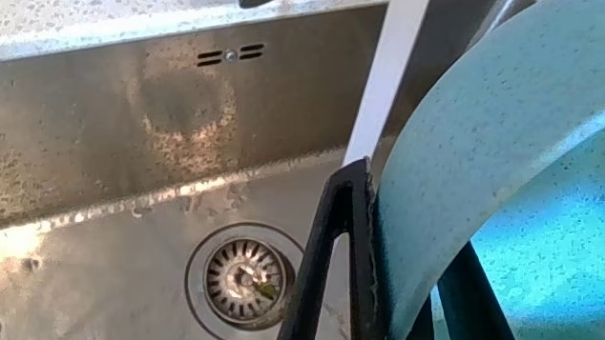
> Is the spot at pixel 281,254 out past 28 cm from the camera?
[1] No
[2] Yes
[2]
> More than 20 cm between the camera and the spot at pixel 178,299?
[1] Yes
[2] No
[1]
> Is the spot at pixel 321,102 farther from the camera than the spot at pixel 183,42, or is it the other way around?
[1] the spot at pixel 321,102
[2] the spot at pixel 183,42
[1]
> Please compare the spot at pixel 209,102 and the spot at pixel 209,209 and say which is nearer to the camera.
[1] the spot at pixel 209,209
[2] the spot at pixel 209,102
[2]
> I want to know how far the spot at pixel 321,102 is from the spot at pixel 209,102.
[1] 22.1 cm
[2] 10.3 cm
[2]
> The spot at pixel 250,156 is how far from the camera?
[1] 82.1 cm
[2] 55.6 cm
[2]
